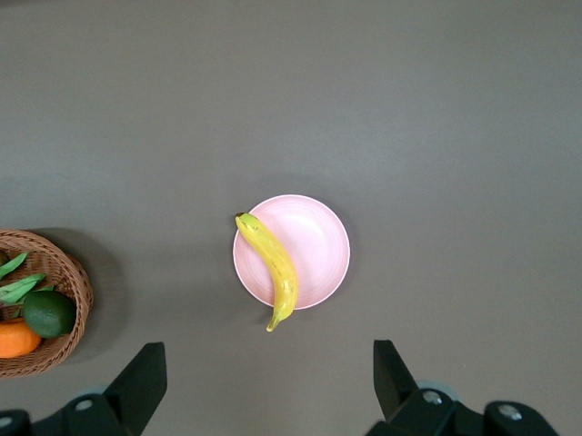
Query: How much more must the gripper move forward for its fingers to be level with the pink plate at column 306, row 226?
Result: Roughly 44.7 centimetres ahead of the tips.
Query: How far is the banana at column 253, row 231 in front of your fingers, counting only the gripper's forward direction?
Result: 39.9 centimetres.
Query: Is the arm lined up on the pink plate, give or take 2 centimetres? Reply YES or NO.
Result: NO
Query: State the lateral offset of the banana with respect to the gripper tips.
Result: About 4.9 centimetres to the left, I think.
